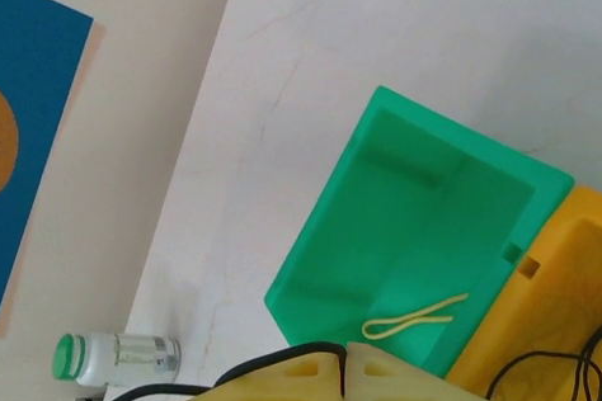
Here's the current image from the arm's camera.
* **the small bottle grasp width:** 47 millimeters.
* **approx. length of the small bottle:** 114 millimeters.
